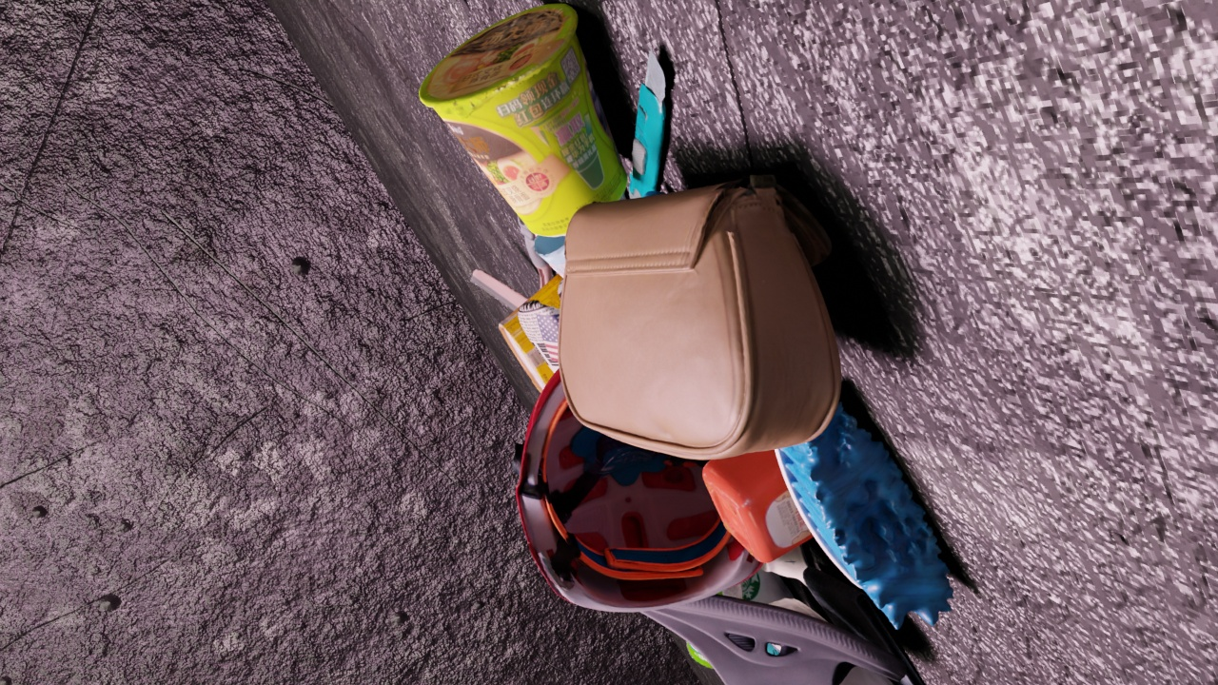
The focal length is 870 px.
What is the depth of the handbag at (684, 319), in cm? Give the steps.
Endpoints: (700, 187), (700, 460)
Real span ≈ 15.5 cm
Span in the image = 460 - 187 = 273 px
Depth = focal length · real span / span in the image = 870 · 15.5 / 273 = 49.4 cm
